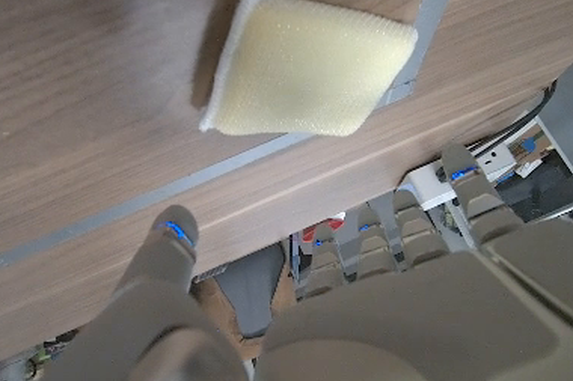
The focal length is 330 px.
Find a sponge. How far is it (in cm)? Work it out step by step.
Position in the image: (314, 57)
Endpoints: (294, 131), (328, 6)
Span in the image = √((328 − 294)² + (131 − 6)²) = 130 px
True span ≈ 6.6 cm
Depth = focal length × true span / span in the image = 330 × 6.6 / 130 = 16.8 cm
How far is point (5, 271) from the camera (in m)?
0.252
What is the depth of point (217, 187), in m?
0.270
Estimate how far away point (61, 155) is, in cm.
17.1
